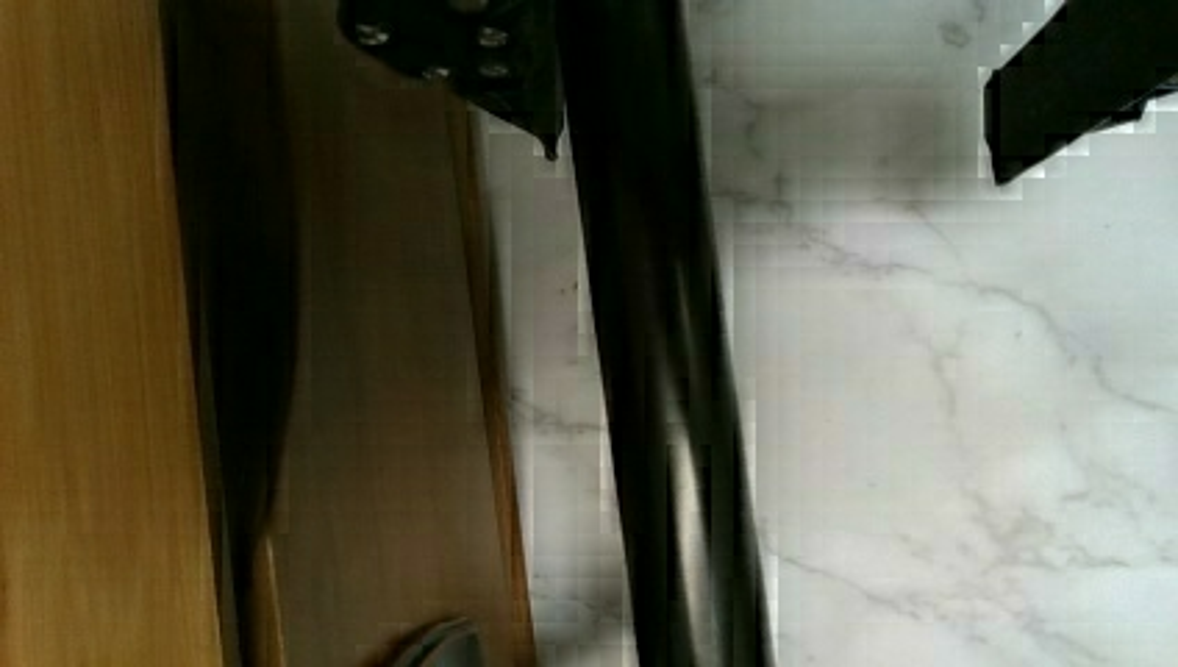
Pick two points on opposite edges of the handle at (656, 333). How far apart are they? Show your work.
Actual span ≈ 2.0 cm
Edges: (599, 341), (723, 325)
Span in pixels = √((723 - 599)² + (341 - 325)²) = 125 px
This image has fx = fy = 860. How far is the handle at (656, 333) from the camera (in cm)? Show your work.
Distance = focal length · actual span / span in pixels = 860 · 2.0 / 125 = 13.8 cm
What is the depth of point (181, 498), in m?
0.10
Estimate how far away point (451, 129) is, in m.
0.20
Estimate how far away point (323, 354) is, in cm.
12.9
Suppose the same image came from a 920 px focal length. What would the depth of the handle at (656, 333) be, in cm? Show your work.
Distance = focal length · actual span / span in pixels = 920 · 2.0 / 125 = 14.7 cm
